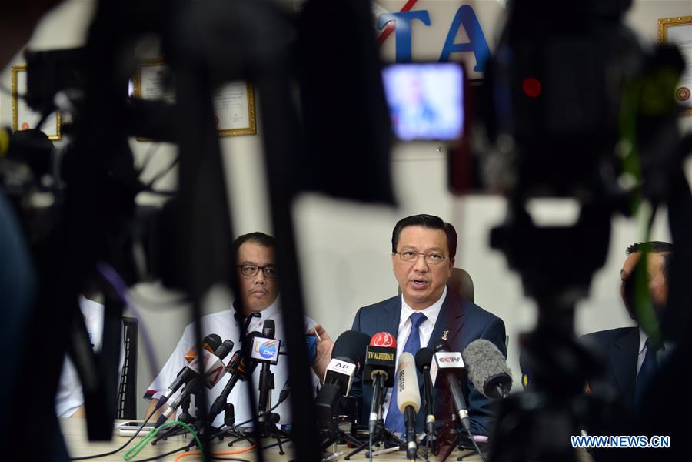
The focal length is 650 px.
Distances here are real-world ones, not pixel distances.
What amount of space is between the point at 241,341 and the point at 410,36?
288 mm

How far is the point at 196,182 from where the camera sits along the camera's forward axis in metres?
0.33

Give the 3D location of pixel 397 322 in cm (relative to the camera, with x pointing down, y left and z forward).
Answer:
(31, -17, 217)

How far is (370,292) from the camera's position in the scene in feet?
9.56

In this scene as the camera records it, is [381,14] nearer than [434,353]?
Yes

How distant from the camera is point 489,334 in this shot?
1.95 m

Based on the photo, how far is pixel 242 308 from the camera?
0.35 meters

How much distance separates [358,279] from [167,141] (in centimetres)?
252

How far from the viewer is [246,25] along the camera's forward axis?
13.1 inches

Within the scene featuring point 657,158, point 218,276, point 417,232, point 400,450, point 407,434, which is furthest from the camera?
point 417,232

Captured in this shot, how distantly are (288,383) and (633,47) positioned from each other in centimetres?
29

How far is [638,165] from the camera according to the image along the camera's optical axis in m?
0.41

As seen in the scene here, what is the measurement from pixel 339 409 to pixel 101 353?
127 cm

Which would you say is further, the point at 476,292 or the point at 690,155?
the point at 476,292

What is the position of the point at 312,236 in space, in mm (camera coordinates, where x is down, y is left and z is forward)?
(3, 20, 389)

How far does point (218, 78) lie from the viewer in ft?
1.11

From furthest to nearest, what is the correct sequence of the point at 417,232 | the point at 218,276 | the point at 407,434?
1. the point at 417,232
2. the point at 407,434
3. the point at 218,276

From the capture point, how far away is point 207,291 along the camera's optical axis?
342 mm

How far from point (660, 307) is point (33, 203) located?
41 centimetres

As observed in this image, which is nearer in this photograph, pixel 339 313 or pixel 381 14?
pixel 381 14

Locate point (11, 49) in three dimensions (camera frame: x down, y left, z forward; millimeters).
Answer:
(-124, 229, 442)

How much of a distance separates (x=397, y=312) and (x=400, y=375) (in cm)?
76

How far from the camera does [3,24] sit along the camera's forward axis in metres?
0.43
